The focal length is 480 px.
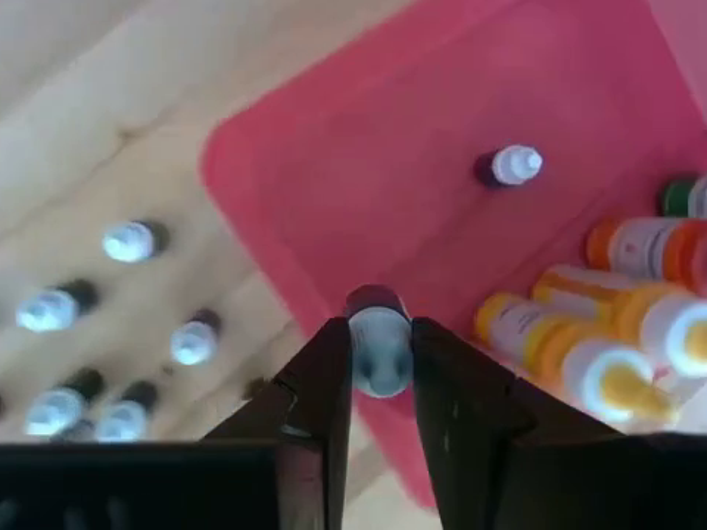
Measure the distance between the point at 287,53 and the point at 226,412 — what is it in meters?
0.19

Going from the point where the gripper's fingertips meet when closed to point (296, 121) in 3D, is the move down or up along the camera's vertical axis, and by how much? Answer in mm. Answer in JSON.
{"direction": "up", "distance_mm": 90}

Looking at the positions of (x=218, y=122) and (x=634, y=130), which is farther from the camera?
(x=634, y=130)

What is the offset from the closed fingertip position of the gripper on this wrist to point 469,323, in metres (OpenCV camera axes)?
(0.055, 0.014, 0.154)

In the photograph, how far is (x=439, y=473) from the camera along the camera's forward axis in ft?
0.29

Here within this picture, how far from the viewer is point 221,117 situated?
23.6 cm

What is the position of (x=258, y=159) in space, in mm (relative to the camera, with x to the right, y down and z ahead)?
(-48, -53, 240)

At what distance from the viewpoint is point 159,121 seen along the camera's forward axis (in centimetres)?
23.3

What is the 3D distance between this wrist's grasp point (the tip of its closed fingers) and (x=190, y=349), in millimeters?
123

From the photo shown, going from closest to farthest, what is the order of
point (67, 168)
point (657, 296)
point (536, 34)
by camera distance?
point (657, 296) → point (67, 168) → point (536, 34)

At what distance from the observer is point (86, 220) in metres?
0.23

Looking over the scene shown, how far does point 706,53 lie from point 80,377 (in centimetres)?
37.5

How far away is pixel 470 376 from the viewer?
78 mm

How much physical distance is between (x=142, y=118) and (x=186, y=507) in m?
0.23

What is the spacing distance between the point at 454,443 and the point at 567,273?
7.50 inches

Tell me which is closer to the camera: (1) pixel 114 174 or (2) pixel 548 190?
(1) pixel 114 174

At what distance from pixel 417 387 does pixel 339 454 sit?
0.110ft

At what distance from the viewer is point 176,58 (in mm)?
231

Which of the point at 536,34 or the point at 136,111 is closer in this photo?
the point at 136,111

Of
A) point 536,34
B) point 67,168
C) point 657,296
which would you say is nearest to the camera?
point 657,296

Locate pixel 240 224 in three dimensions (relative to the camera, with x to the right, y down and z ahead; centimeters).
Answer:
(-5.7, -2.1, 24.3)

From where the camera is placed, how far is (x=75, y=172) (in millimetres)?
231

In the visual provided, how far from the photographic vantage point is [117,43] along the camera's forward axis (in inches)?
8.93

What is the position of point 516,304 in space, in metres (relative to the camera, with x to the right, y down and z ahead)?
(0.080, 0.019, 0.237)

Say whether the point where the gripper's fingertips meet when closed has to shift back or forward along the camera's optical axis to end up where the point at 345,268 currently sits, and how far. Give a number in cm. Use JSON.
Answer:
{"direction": "forward", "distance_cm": 14.2}

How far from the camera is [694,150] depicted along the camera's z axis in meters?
0.27

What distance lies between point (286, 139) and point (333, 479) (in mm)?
202
